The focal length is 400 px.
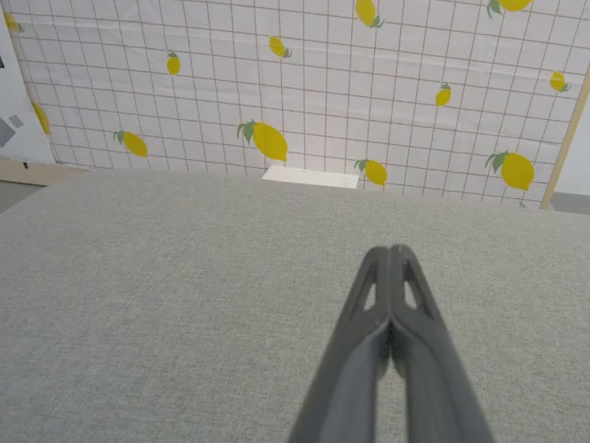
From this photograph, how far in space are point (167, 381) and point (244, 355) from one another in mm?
43

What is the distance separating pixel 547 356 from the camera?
226mm

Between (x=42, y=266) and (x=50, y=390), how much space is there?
0.126m

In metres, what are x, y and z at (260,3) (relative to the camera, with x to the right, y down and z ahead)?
(-0.065, -0.426, 0.810)

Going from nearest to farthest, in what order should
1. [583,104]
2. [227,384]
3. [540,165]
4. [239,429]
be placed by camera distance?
[239,429] → [227,384] → [583,104] → [540,165]

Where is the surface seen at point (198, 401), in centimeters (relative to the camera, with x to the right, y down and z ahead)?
(-5.1, 9.7, 22.5)

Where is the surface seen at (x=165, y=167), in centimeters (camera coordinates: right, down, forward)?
(-31.0, -13.2, 105.5)

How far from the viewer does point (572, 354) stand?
22.5 centimetres

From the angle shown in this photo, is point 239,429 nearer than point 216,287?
Yes

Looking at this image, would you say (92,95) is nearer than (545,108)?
No

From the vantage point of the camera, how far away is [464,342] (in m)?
0.241

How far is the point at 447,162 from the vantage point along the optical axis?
0.877 metres

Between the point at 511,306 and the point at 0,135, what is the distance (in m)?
1.264

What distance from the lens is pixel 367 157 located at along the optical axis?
36.20 inches

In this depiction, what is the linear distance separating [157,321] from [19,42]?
974mm

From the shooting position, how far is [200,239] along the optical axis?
0.355 metres

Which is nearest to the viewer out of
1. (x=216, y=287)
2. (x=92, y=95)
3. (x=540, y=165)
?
(x=216, y=287)

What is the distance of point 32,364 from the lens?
10.07 inches

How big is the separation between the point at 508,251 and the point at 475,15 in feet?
1.958

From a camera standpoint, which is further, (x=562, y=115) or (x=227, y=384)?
(x=562, y=115)

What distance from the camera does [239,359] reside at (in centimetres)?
24.5

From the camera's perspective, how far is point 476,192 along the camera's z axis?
0.891 meters

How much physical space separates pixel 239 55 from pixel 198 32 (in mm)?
92
